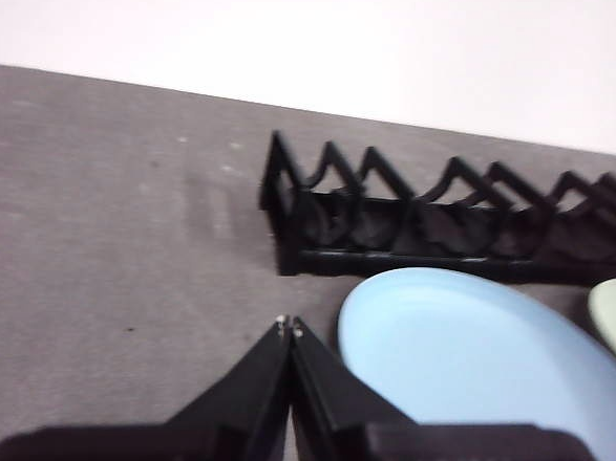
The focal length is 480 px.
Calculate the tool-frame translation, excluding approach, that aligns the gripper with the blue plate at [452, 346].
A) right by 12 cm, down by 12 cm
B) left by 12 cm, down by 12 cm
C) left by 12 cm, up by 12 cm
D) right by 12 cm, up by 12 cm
A)
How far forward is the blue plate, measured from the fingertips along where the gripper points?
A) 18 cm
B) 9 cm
A)
